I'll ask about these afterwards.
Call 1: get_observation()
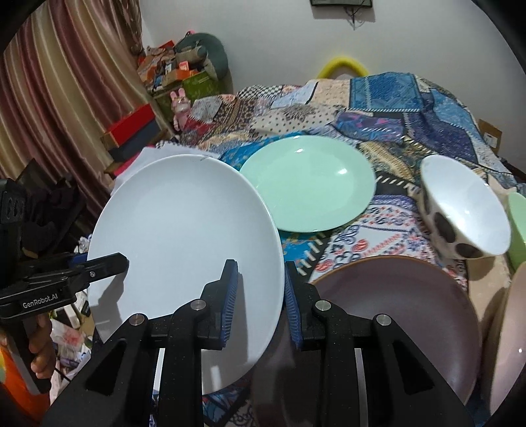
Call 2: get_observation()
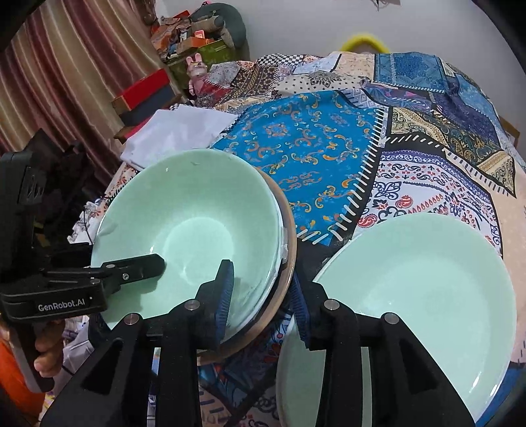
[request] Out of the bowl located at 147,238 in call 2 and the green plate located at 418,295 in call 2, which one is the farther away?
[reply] The bowl.
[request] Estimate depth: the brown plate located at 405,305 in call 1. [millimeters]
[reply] 119 millimeters.
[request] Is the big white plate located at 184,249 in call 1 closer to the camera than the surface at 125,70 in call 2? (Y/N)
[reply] Y.
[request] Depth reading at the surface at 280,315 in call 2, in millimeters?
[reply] 131 millimeters.
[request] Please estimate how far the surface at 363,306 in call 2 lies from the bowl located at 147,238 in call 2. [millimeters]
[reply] 179 millimeters.
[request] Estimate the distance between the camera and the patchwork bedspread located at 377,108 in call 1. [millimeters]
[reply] 483 millimeters.
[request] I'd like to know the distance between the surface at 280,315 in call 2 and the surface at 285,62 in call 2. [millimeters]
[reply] 952 millimeters.
